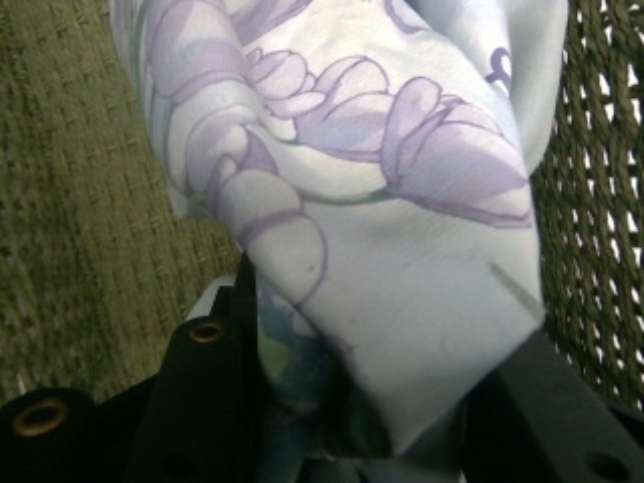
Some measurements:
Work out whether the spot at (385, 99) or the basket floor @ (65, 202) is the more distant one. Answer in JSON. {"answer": "basket floor @ (65, 202)"}
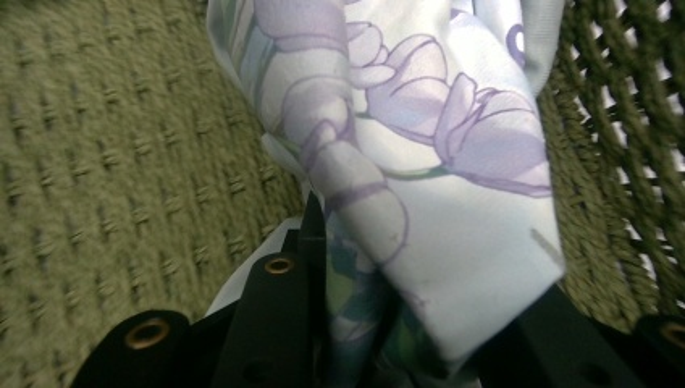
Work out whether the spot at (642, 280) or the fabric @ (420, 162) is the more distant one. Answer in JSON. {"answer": "spot at (642, 280)"}
